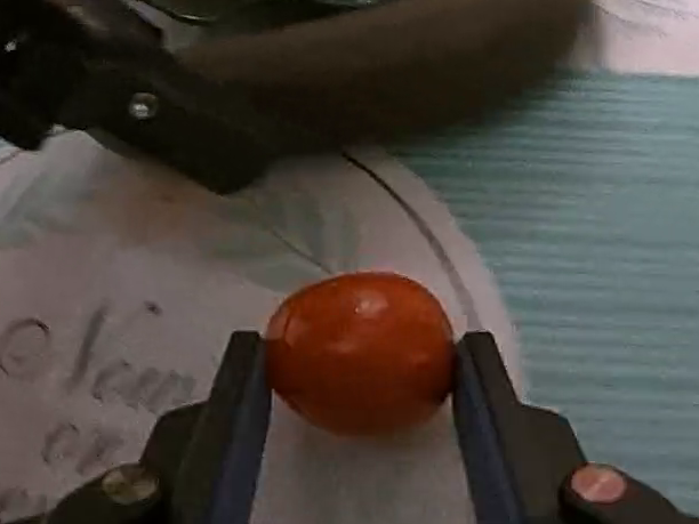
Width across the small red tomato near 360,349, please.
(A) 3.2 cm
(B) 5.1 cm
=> A
